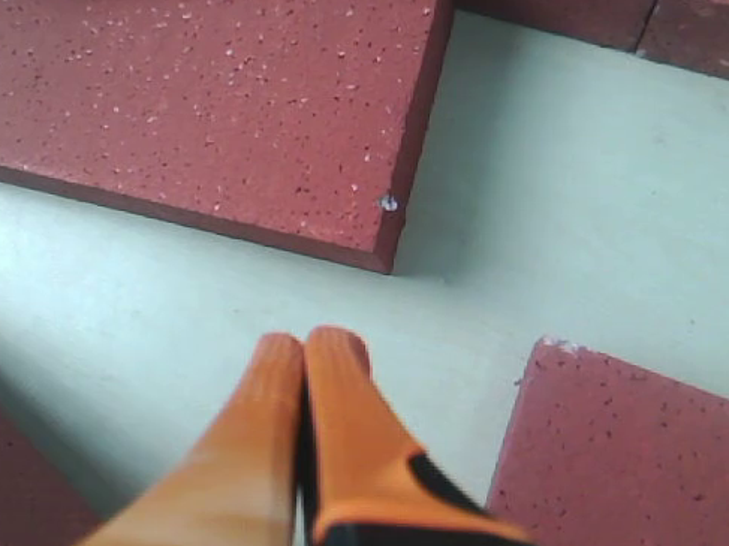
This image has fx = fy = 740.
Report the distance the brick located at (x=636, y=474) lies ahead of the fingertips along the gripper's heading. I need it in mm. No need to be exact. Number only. 66
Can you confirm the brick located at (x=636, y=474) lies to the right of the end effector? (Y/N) Y
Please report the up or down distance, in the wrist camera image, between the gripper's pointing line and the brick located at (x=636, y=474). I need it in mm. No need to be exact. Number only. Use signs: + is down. 77
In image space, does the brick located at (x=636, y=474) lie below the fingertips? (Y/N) Y
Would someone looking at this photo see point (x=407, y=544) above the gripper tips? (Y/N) N
